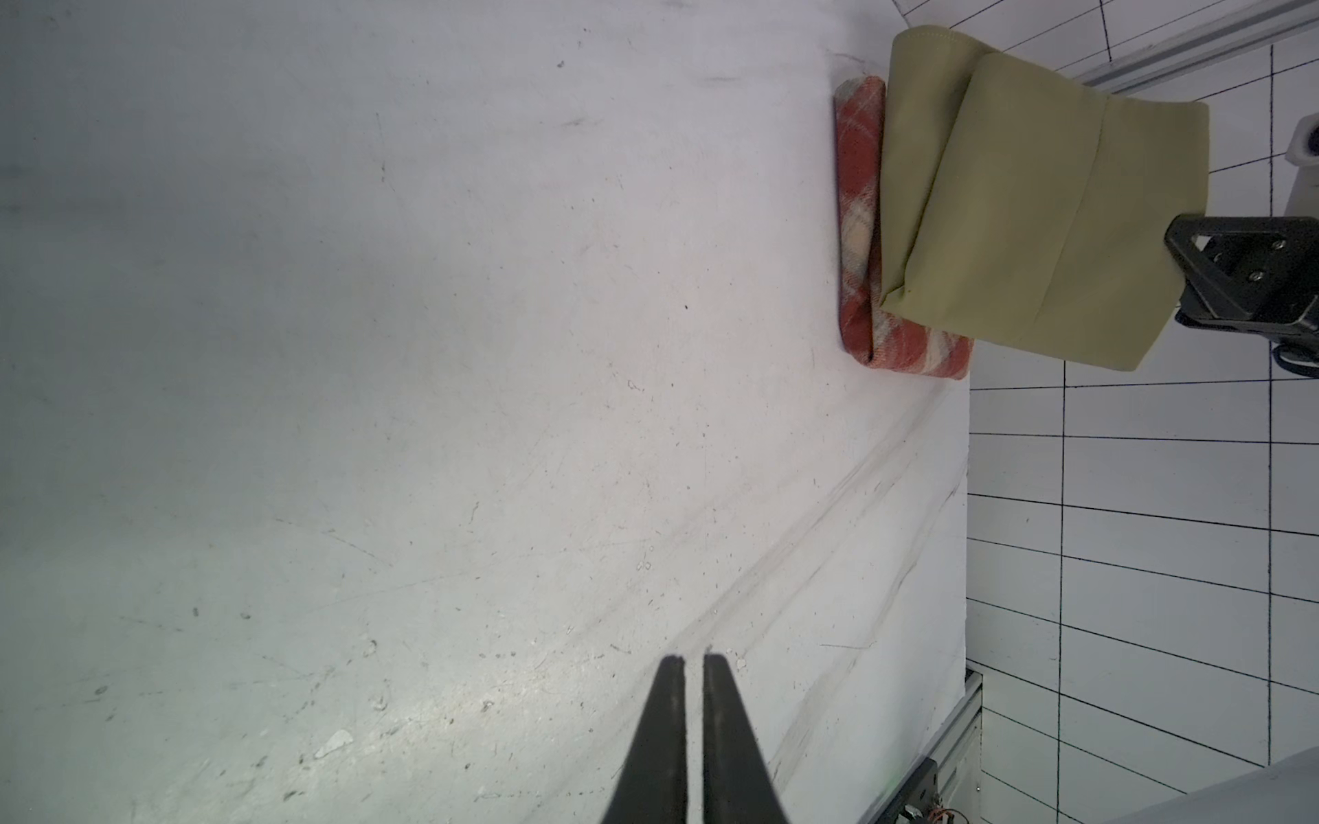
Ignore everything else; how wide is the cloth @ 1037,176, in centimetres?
20.4 cm
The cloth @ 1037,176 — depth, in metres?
0.337 m
